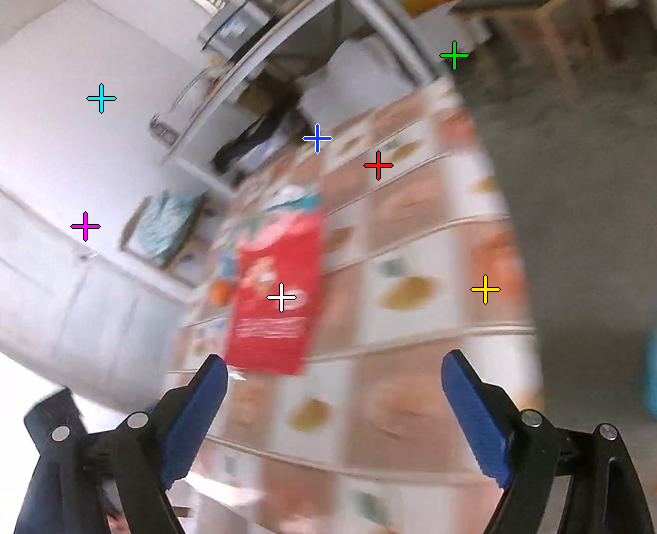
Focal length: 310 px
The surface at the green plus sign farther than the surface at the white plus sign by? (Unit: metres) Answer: 0.935
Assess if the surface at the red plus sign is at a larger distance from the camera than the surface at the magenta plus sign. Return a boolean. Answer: False
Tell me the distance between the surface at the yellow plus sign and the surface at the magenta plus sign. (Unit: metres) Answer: 2.070
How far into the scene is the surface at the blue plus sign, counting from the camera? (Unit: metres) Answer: 0.590
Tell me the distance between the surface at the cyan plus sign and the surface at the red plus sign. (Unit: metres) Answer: 2.310
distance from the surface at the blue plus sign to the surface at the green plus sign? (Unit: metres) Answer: 1.340
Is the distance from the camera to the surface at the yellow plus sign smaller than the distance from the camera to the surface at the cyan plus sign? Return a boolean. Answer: True
